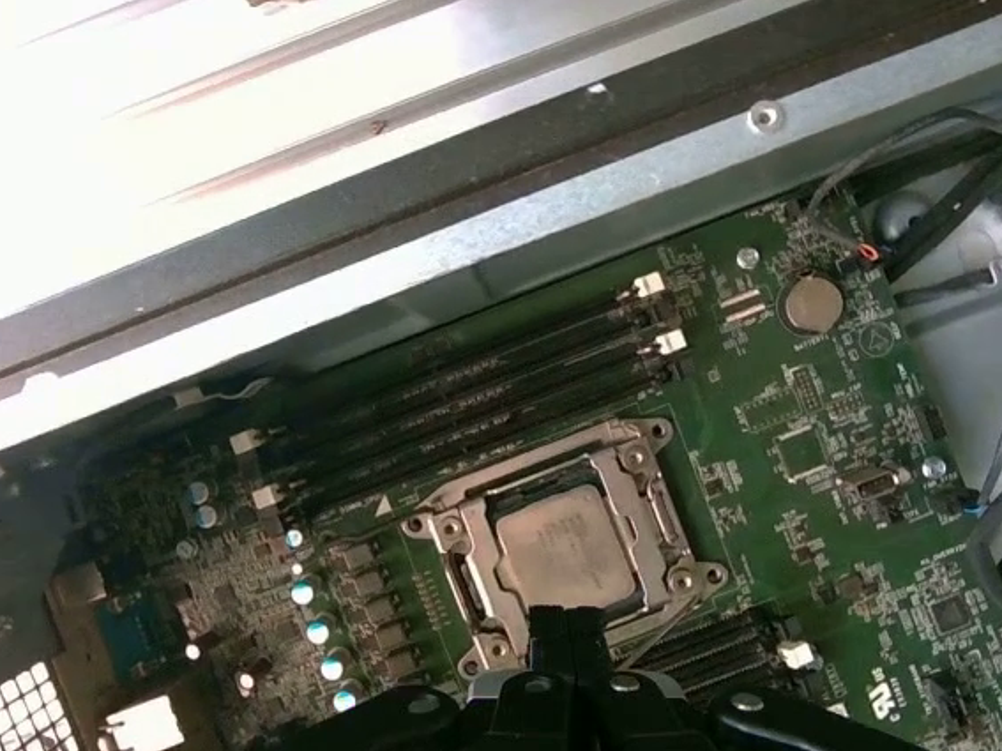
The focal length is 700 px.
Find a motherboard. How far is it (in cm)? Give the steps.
Position in the image: (688, 439)
Opposite edges: (214, 710), (955, 469)
Size in pixels = √((955 - 214)² + (710 - 469)²) = 779 px
True size ≈ 28.3 cm
Depth = focal length · true size / size in pixels = 700 · 28.3 / 779 = 25.4 cm
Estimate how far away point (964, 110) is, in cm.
21.3
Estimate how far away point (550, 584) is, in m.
0.245
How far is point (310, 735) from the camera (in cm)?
9.7
